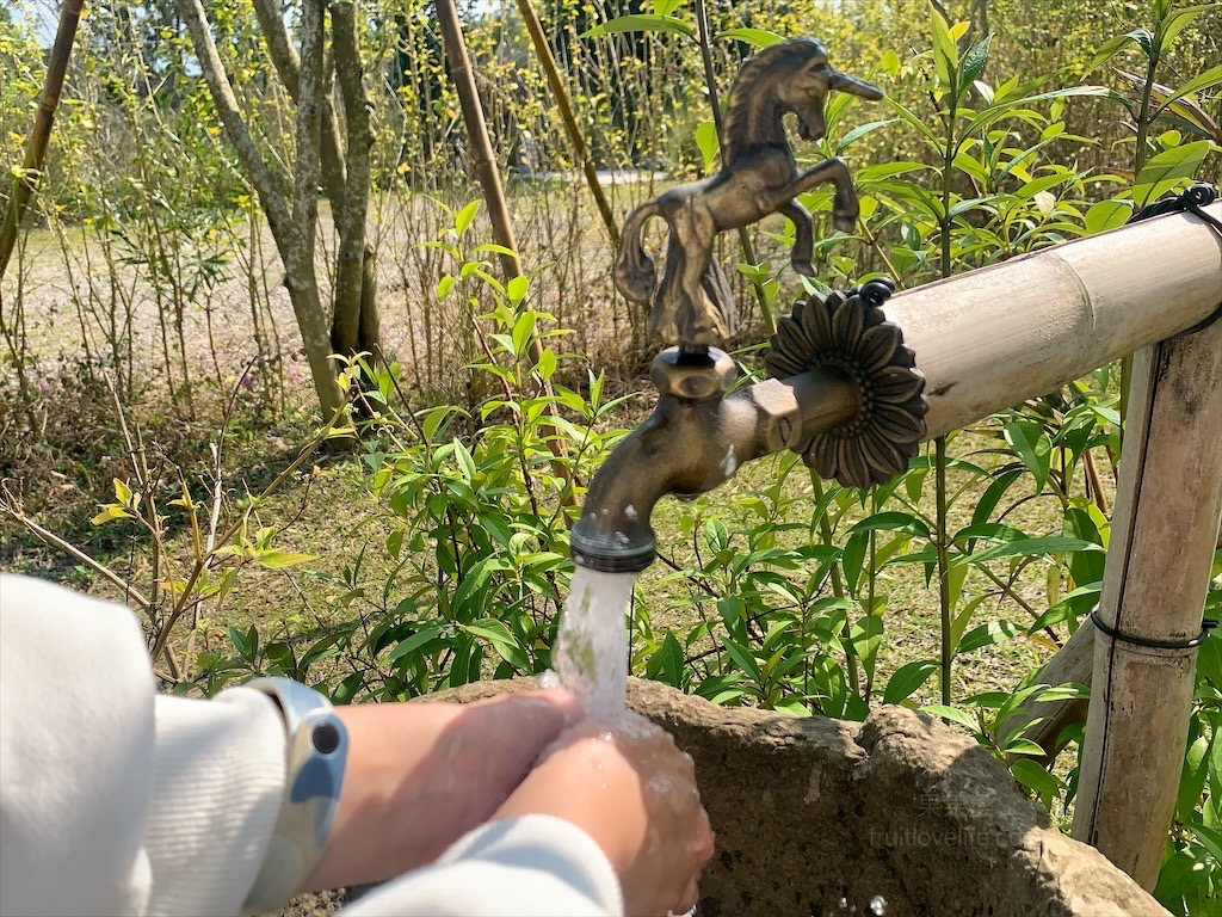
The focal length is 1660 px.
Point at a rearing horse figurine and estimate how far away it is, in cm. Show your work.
Pixel: (742, 192)
Endpoints: (652, 328), (825, 50)
Size in pixels = sqrt((825 - 652)**2 + (328 - 50)**2) = 327 px
True size ~ 8.7 cm
Distance from the camera = focal length * true size / size in pixels = 1660 * 8.7 / 327 = 44.2 cm
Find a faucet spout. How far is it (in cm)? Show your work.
Pixel: (699, 445)
Endpoints: (572, 533), (828, 367)
Size in pixels = sqrt((828 - 572)**2 + (533 - 367)**2) = 305 px
True size ~ 8.4 cm
Distance from the camera = focal length * true size / size in pixels = 1660 * 8.4 / 305 = 45.7 cm
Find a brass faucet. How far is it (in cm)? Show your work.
Pixel: (809, 354)
Endpoints: (645, 566), (816, 42)
Size in pixels = sqrt((816 - 645)**2 + (566 - 42)**2) = 551 px
True size ~ 15.2 cm
Distance from the camera = focal length * true size / size in pixels = 1660 * 15.2 / 551 = 45.8 cm
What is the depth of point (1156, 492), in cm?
55.4
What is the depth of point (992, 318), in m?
0.49
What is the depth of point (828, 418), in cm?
47.9
